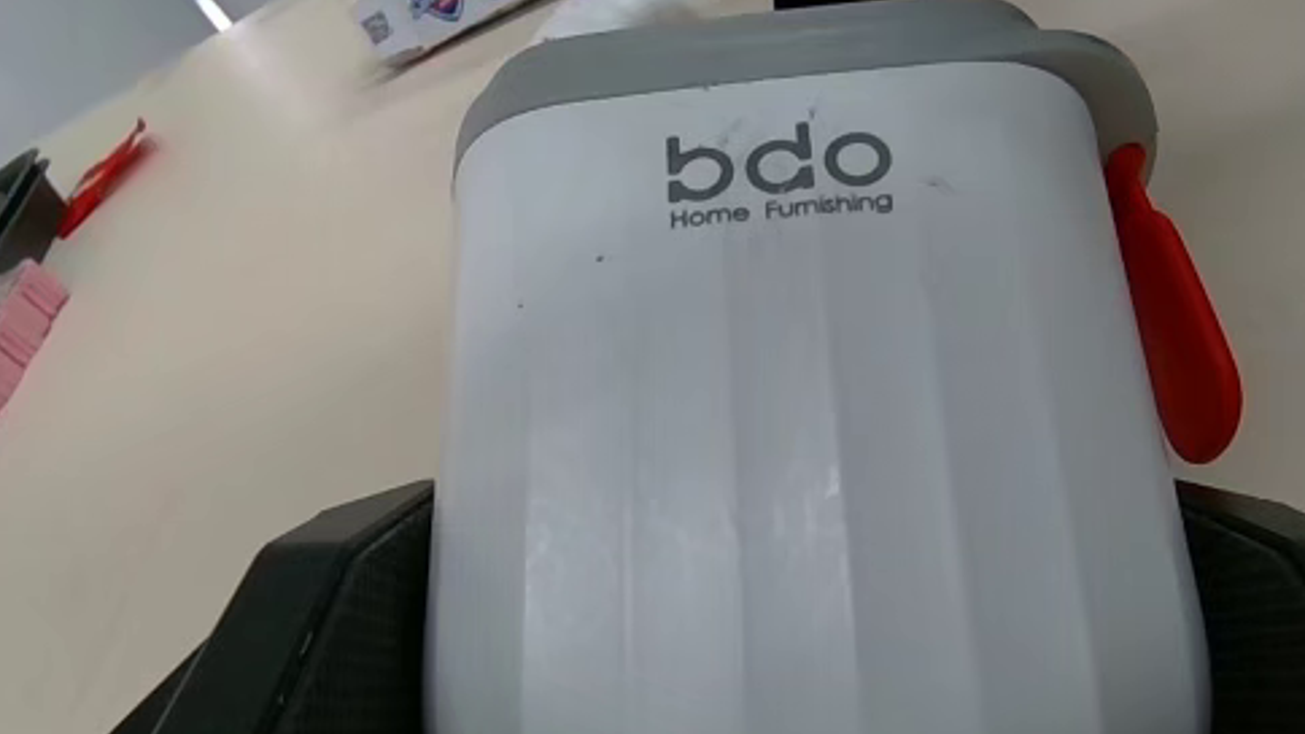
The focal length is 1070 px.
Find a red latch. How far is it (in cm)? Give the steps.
Position in the image: (1176, 322)
Opposite edges: (1137, 148), (1214, 457)
Size in the image = sqrt((1214 - 1137)^2 + (457 - 148)^2) = 318 px
Actual size ≈ 3.3 cm
Depth = focal length * actual size / size in the image = 1070 * 3.3 / 318 = 11.1 cm
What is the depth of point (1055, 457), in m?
0.078
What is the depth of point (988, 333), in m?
0.082
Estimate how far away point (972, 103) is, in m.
0.094
